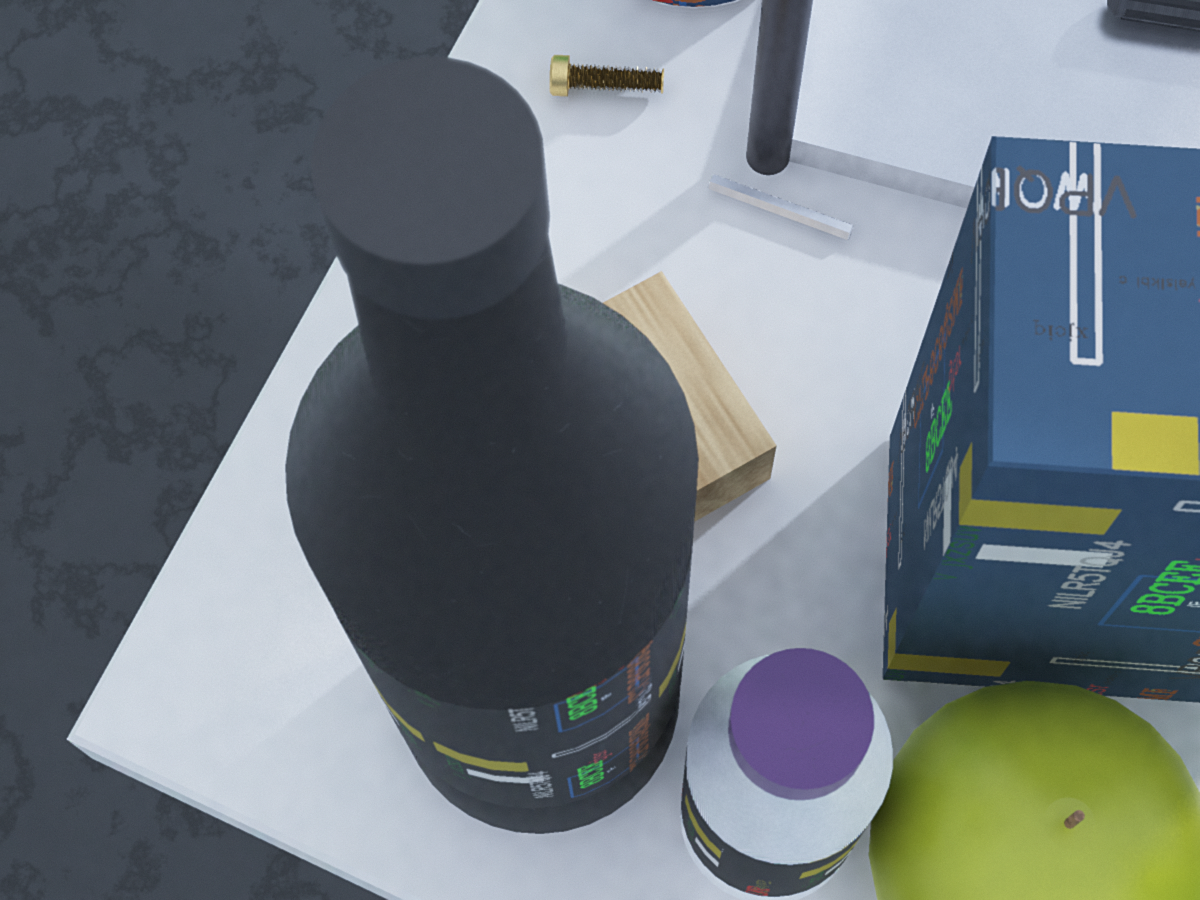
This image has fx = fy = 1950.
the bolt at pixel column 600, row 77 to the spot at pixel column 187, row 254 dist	30.9 in
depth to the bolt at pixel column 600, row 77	23.2 in
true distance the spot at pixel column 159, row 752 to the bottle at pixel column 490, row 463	10.1 in
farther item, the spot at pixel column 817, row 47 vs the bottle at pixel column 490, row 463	The spot at pixel column 817, row 47
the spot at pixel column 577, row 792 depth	18.6 in
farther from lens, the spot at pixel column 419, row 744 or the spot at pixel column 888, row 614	The spot at pixel column 888, row 614
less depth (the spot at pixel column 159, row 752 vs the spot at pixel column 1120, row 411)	The spot at pixel column 1120, row 411
